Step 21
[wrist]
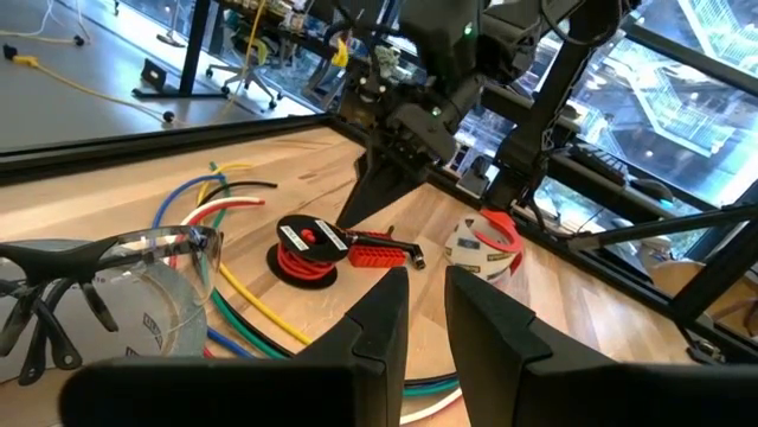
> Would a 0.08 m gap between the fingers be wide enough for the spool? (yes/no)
yes
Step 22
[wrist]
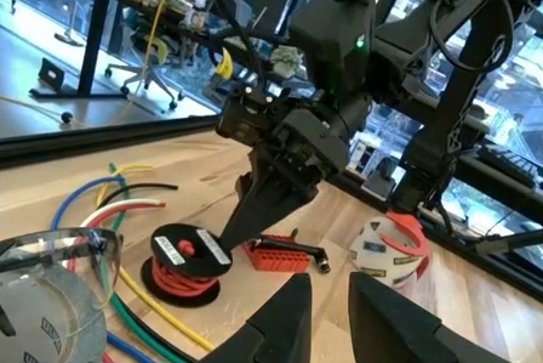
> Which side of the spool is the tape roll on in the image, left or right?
right
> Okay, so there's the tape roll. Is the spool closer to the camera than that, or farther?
closer
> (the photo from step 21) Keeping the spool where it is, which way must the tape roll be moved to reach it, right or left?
left
